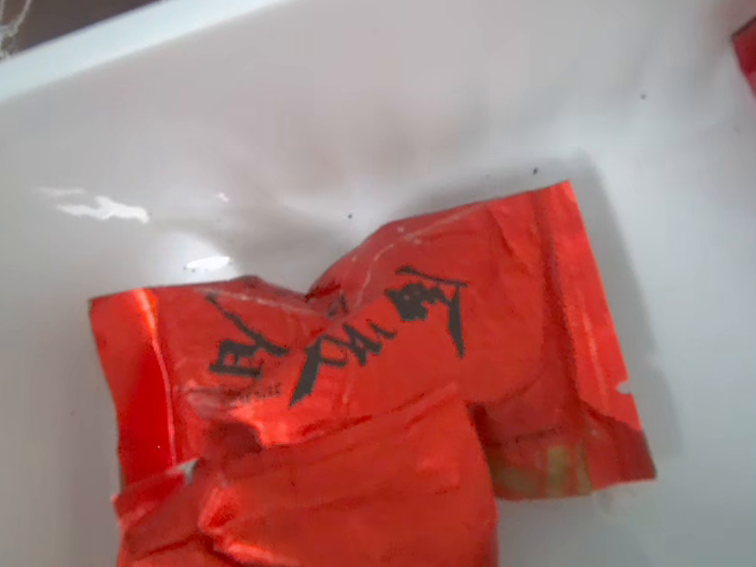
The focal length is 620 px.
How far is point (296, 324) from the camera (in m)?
0.111
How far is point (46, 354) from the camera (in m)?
0.124
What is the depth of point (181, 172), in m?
0.109
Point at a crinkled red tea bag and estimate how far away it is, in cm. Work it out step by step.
Location: (240, 366)
Edge pixels: (120, 442), (614, 328)
Apparent size = sqrt((614 - 120)^2 + (442 - 328)^2) = 507 px
Real size ≈ 9.0 cm
Distance from the camera = focal length * real size / apparent size = 620 * 9.0 / 507 = 11.0 cm
